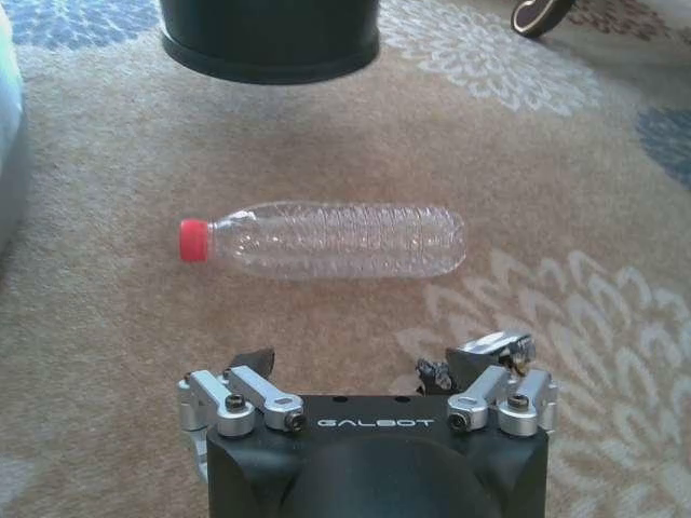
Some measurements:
(1) Does point (305, 328) or point (136, 122) sit farther from the camera?
A) point (305, 328)
B) point (136, 122)
Solution: B)
(2) Which is the far one, point (147, 231) or point (78, 462)?
A) point (147, 231)
B) point (78, 462)
Solution: A)
(3) Can you tell how far the bottle near (324, 240) is from the camera?
A) 8.4in
B) 12.8in
Solution: B)
(4) How much distance lies between point (289, 289) and point (147, 231), point to point?
A) 5.2in
B) 22.5in
C) 10.8in
D) 46.9in
Solution: A)
(5) Report the depth value at point (289, 289).
A) 7.3in
B) 13.7in
Solution: B)
(6) I want to know how far point (573, 92) is from the camera.
A) 29.1in
B) 51.4in
C) 16.5in
Solution: A)
(7) please estimate depth for point (90, 232)
A) 22.2in
B) 13.5in
Solution: B)
(8) Judging from the image, how far is point (573, 92) from the bottle near (324, 240)?
A) 15.9in
B) 6.0in
C) 25.9in
D) 9.8in
Solution: C)
